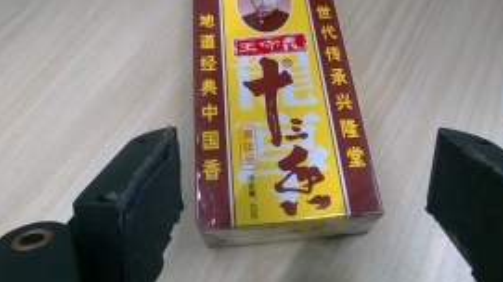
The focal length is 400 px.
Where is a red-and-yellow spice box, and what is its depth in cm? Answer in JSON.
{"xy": [281, 93], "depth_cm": 14.4}
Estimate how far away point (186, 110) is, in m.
0.169
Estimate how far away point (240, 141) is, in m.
0.135
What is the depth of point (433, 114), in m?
0.169
